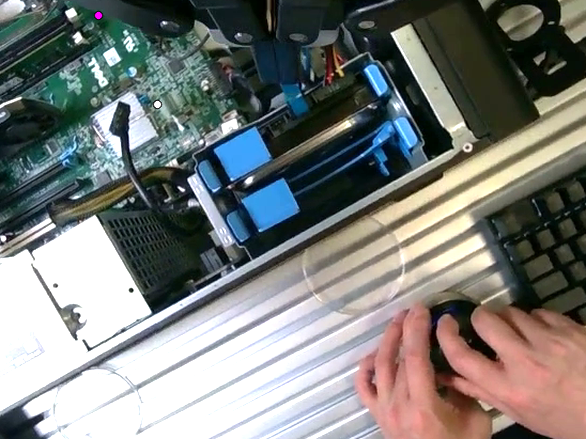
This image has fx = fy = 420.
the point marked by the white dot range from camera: 15 inches
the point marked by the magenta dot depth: 15 inches
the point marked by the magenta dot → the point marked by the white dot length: 4 inches
